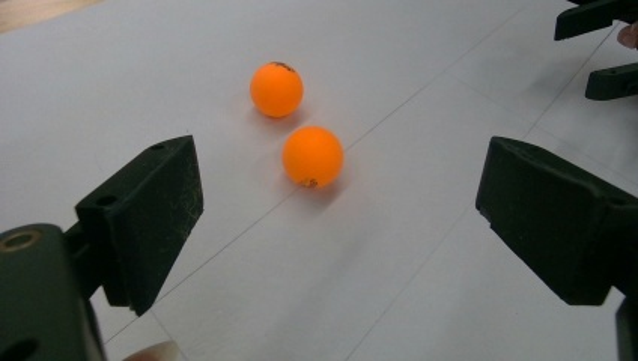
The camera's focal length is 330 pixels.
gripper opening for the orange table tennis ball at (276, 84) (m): 0.038
